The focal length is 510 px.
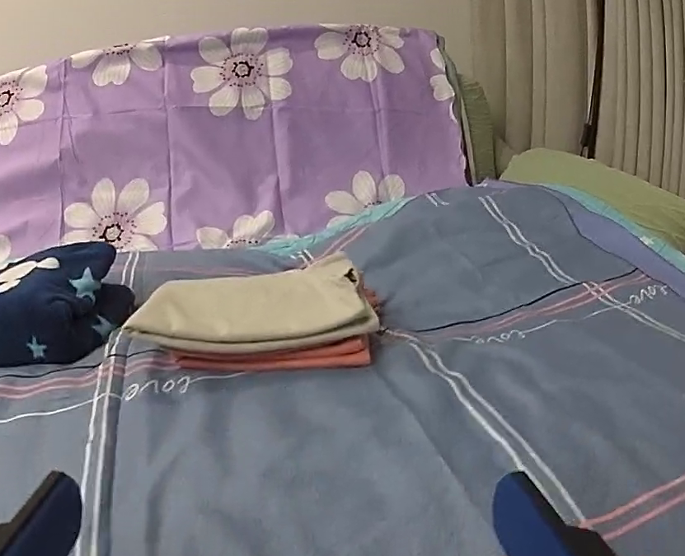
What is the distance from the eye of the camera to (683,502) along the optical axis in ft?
0.91

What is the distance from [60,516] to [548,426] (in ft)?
1.16

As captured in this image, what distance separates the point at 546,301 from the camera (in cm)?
62.1

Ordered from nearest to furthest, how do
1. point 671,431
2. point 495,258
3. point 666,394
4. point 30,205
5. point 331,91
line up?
point 671,431
point 666,394
point 495,258
point 30,205
point 331,91

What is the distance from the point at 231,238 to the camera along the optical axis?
1045 mm

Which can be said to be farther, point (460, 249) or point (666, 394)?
point (460, 249)

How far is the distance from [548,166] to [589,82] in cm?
29.1

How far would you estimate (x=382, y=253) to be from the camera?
0.79 metres

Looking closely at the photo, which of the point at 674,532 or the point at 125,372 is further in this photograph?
the point at 125,372

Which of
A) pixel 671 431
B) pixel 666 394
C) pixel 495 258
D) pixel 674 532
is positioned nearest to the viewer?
pixel 674 532

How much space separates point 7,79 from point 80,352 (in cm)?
93.4

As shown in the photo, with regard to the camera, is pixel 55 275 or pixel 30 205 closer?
pixel 55 275

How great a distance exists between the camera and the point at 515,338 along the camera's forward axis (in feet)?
1.71

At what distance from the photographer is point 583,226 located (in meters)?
0.78

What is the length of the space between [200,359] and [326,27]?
1.04 meters

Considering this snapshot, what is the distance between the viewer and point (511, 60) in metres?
1.36

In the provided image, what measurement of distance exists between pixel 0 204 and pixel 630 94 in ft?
4.75

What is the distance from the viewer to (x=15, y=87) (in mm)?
989

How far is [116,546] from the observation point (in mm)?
269

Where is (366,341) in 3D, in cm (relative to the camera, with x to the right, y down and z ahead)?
(2.2, 5.8, 46.9)

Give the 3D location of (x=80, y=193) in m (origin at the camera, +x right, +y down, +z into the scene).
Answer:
(-0.571, -0.199, 1.006)

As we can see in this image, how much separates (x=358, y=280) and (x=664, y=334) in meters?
0.36

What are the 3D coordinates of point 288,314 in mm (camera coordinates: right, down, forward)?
(-49, 33, 461)
